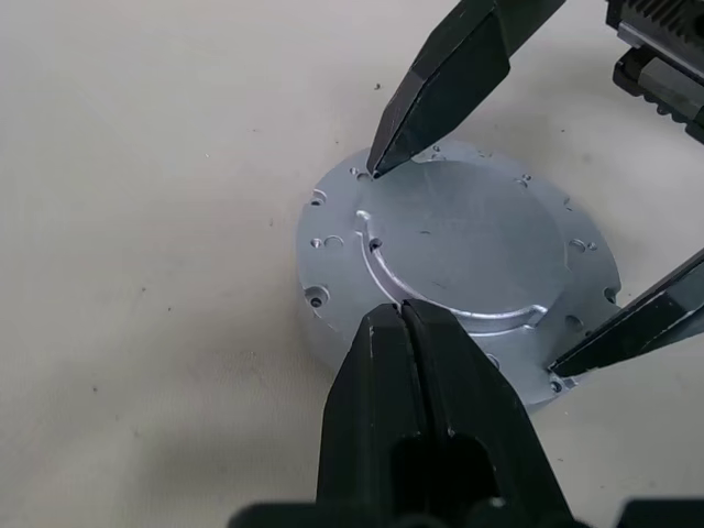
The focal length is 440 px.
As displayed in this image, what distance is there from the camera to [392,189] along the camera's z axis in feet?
0.425

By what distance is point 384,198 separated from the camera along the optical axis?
0.128 metres

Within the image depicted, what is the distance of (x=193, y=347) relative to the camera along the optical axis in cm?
13.0

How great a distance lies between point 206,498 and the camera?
0.109 meters

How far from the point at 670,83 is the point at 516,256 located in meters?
0.058

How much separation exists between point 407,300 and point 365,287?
0.046 ft

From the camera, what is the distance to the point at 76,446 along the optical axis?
0.112 m

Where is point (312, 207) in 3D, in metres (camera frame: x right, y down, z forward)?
(-0.013, -0.018, 0.130)

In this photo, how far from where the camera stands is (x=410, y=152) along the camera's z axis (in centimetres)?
12.8

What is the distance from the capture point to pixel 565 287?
122 millimetres

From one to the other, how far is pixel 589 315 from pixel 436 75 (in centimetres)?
7.7

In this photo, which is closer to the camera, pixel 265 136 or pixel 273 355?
pixel 273 355

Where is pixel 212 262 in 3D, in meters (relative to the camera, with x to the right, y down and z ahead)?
(-0.050, -0.002, 0.148)

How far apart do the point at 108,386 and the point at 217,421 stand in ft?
0.107

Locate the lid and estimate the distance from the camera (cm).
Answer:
[468, 248], 12.2 cm

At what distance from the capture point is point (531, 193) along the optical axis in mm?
137

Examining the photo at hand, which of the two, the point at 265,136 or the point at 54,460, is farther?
the point at 265,136
